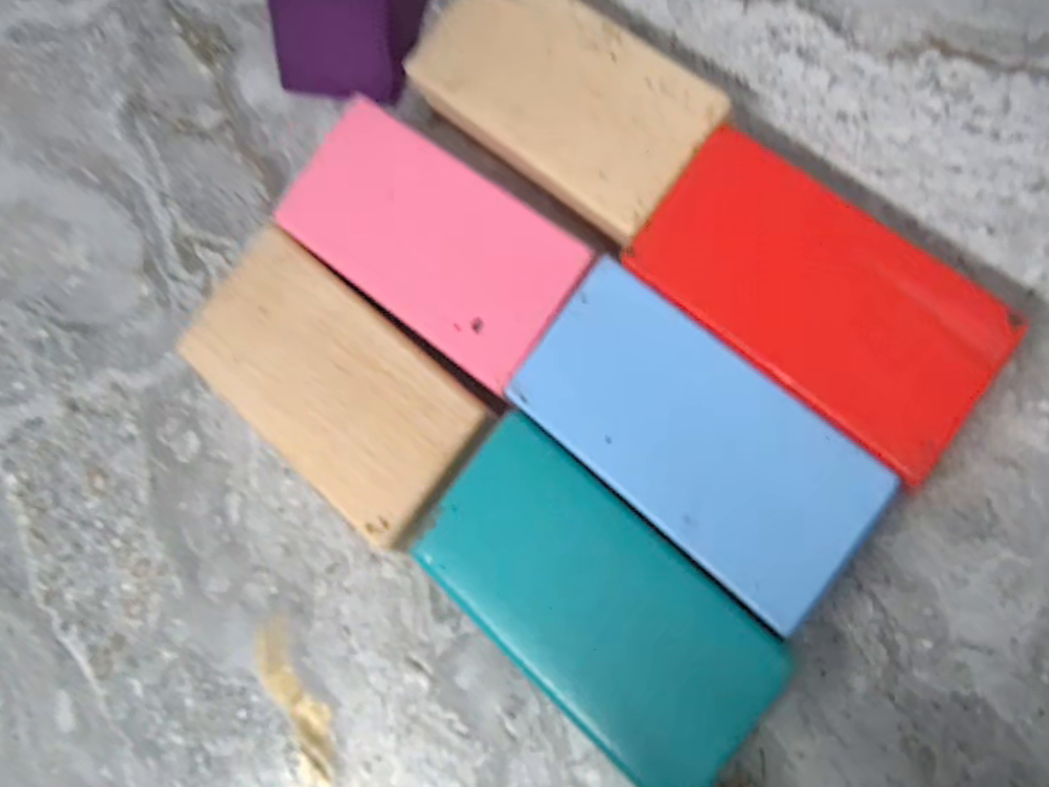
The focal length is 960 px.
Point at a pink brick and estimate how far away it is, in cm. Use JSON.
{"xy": [434, 242], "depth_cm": 17.2}
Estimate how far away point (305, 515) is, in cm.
17.9
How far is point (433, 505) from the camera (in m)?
0.17
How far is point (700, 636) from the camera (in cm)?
14.5
